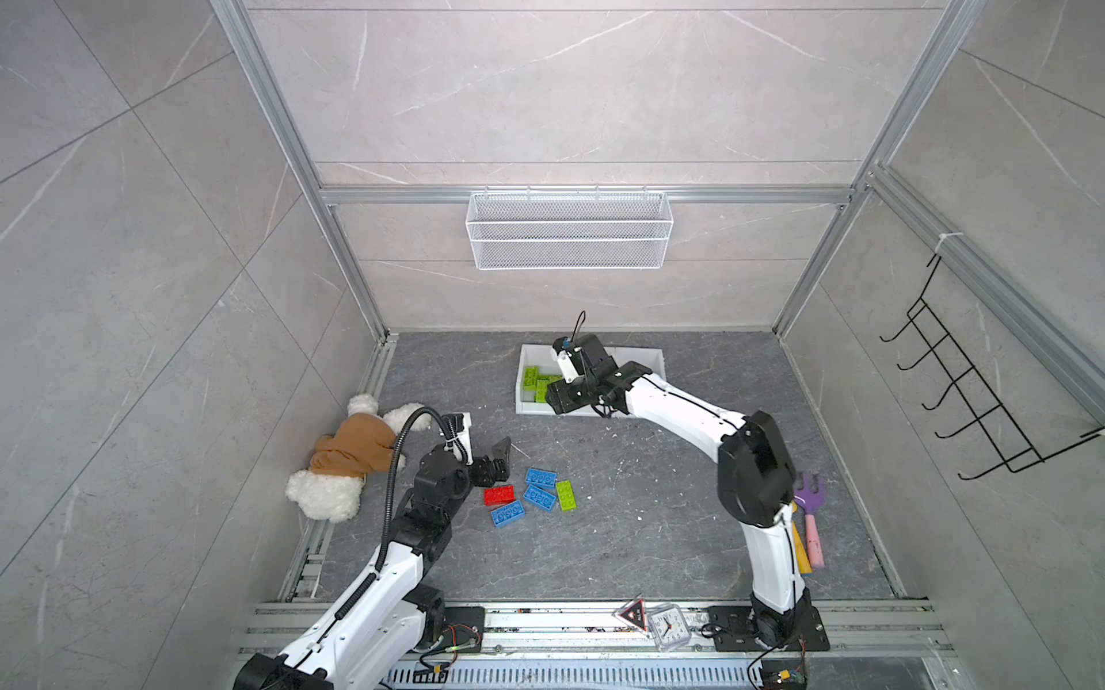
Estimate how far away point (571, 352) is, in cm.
75.1
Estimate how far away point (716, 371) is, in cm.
114.5
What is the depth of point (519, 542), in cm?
85.3
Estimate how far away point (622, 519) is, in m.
0.883
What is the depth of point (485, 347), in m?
1.198
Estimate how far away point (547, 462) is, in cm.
96.6
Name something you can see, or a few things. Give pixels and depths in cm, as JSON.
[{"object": "blue lego brick", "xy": [536, 496], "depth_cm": 89.2}, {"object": "green lego brick upright", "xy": [567, 497], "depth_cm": 90.4}, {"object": "red lego brick", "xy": [493, 495], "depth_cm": 89.3}, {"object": "blue lego brick", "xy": [502, 517], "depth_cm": 87.2}, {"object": "white brown plush toy", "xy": [358, 449], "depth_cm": 90.5}, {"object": "blue lego brick", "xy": [548, 479], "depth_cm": 91.9}]
